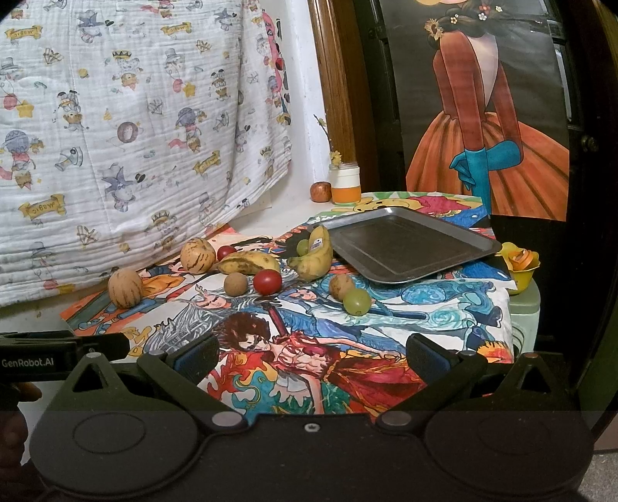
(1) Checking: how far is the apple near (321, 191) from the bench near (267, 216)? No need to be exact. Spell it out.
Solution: Nineteen centimetres
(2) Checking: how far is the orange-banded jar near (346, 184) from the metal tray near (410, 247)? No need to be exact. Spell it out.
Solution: Thirty-eight centimetres
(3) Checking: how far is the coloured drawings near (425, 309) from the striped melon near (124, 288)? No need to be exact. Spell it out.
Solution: Thirty-five centimetres
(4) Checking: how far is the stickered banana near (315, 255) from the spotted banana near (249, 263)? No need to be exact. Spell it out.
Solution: Nine centimetres
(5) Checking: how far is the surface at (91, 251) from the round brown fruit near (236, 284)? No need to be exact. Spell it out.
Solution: Twenty-three centimetres
